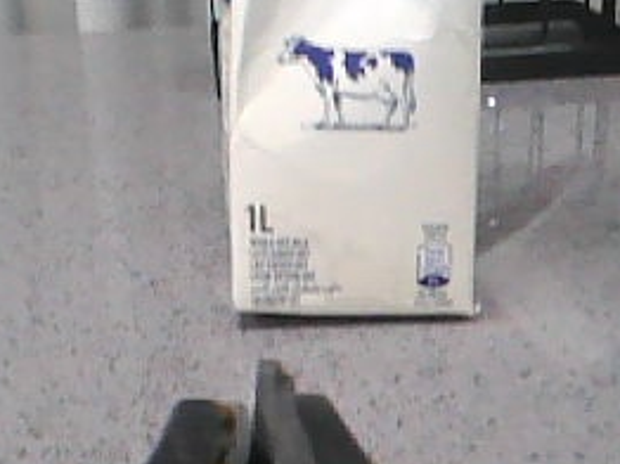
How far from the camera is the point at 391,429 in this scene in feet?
1.010

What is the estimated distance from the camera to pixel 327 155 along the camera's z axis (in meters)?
0.339

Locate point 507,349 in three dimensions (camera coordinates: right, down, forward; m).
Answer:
(0.058, 0.034, 0.347)

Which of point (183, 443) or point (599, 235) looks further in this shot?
point (599, 235)

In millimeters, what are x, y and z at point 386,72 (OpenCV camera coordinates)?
(22, -45, 330)

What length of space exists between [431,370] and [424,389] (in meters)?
0.011

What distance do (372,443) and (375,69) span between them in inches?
4.11

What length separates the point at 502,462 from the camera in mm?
292

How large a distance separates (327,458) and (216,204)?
366 millimetres

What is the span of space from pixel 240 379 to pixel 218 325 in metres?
0.037

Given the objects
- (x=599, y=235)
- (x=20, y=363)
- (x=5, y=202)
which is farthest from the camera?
(x=5, y=202)

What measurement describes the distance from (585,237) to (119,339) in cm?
17.3

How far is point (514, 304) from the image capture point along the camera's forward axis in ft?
1.230

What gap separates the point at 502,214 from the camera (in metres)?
0.446

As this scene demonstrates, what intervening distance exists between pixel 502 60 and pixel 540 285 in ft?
0.834

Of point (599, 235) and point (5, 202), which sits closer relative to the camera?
point (599, 235)

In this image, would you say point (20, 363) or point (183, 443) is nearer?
point (183, 443)

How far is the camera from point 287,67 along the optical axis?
1.085 ft

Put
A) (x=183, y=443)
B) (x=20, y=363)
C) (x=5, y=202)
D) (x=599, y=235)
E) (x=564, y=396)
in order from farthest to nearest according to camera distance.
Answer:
(x=5, y=202) > (x=599, y=235) > (x=20, y=363) > (x=564, y=396) > (x=183, y=443)

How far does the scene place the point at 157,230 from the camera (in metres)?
0.442

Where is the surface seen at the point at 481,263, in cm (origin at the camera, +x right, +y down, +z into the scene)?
(5.9, 1.1, 40.5)

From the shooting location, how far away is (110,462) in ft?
0.974

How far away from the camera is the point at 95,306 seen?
38.2cm
